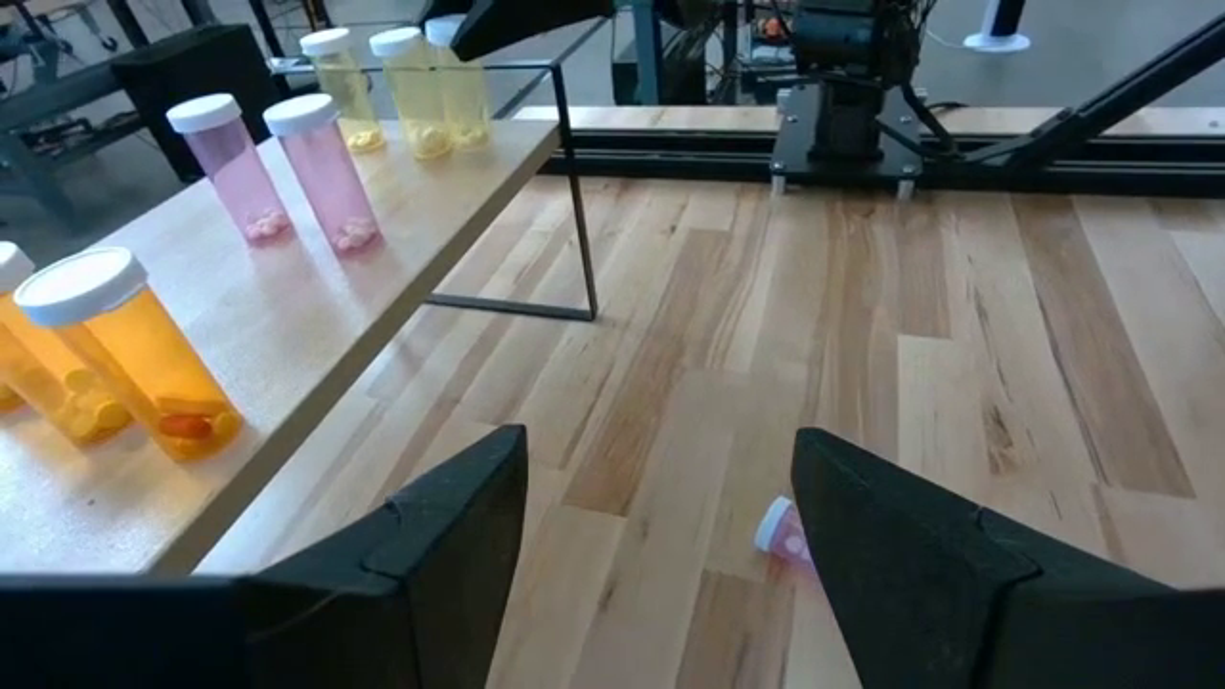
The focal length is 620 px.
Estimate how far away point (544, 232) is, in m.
0.558
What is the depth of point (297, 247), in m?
0.280
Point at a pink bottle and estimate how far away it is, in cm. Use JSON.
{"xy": [299, 117], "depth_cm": 23.3}
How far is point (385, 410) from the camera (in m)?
0.407
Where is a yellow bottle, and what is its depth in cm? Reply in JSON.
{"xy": [402, 48], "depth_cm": 30.6}
